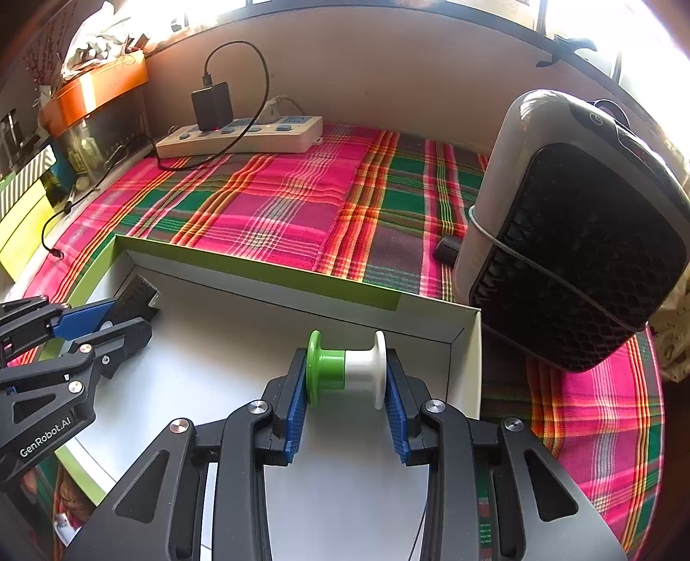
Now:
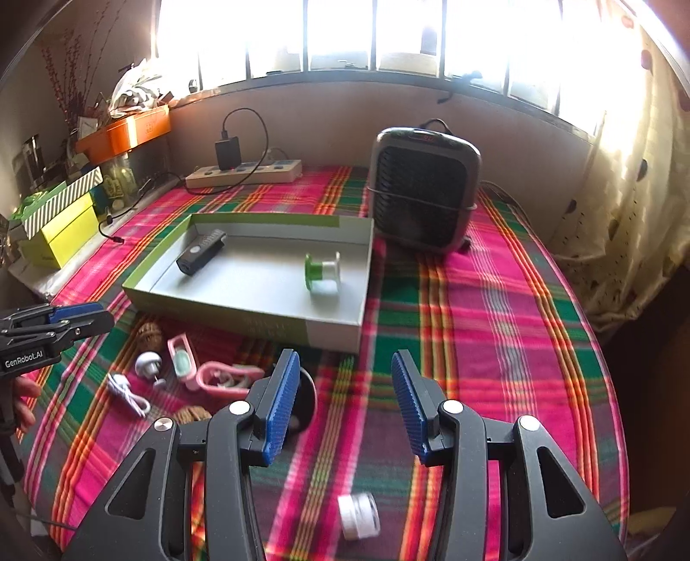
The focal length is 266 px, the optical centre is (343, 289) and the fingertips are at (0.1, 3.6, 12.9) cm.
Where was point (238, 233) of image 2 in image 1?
[189, 277]
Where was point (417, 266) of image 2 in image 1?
[528, 398]
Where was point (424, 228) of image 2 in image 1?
[558, 334]
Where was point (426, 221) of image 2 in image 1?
[566, 324]
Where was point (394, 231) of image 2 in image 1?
[500, 322]
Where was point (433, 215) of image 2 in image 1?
[586, 322]
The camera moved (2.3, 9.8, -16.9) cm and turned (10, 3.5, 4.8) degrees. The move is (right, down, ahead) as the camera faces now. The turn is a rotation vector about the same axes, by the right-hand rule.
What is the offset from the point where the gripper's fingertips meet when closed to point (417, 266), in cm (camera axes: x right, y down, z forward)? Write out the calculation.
Same point in image 1: (528, 398)
Lens distortion: too large to triangulate
Estimated depth ≈ 27.2 cm
Right of the camera ≈ 7.8 cm
Down from the camera ≈ -2.4 cm
Offset = (right, down, depth) - fingertips = (7.8, -2.4, 27.2) - (0.1, 3.6, 12.9) = (7.7, -6.0, 14.3) cm
If I closed now, would that point be between the fingertips? no
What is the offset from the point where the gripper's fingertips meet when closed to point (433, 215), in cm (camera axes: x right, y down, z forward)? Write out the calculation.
Same point in image 1: (586, 322)
Lens distortion: too large to triangulate
Estimated depth ≈ 25.4 cm
Right of the camera ≈ 9.3 cm
Down from the camera ≈ -7.6 cm
Offset = (right, down, depth) - fingertips = (9.3, -7.6, 25.4) - (0.1, 3.6, 12.9) = (9.2, -11.2, 12.5) cm
If I closed now, would that point be between the fingertips? no
